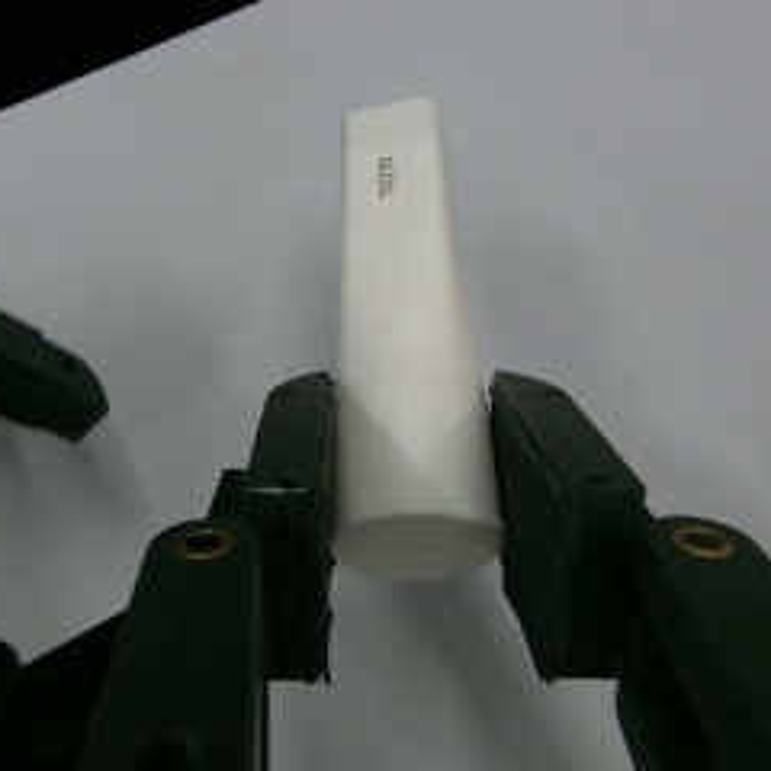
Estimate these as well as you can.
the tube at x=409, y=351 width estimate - 1.7 cm
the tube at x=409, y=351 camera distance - 8.7 cm
